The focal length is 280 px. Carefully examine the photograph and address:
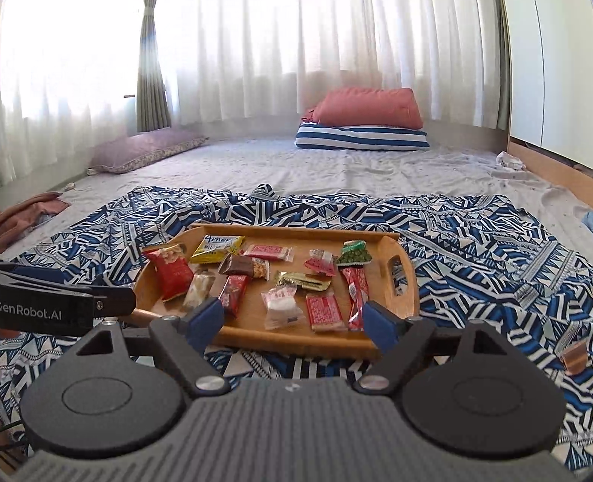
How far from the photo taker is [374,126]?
4.006 feet

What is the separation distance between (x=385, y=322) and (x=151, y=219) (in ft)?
2.056

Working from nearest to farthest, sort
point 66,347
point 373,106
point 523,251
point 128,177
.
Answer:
point 66,347, point 523,251, point 128,177, point 373,106

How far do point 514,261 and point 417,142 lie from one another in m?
0.967

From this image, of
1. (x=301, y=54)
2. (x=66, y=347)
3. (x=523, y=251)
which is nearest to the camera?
(x=66, y=347)

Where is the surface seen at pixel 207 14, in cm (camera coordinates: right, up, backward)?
(-57.0, 145.1, -130.5)

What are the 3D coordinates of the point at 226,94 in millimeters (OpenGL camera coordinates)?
(-446, 926, -1573)

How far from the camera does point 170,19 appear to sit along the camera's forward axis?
4.332ft

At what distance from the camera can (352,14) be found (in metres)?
1.216

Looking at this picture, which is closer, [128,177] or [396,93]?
[128,177]

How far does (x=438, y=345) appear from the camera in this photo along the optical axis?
79 mm

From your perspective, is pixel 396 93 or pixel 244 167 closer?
pixel 244 167

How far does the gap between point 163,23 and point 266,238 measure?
75.30 inches

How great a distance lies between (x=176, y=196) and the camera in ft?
2.370

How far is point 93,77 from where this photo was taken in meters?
1.087

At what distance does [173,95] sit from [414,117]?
1512mm

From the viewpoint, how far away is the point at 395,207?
0.613 meters

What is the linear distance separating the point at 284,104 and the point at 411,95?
75.3 cm

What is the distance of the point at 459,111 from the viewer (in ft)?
4.418

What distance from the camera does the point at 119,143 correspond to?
50.19 inches

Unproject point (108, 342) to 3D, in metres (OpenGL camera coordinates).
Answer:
(-0.060, -0.033, -0.072)

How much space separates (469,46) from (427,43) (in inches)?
11.26
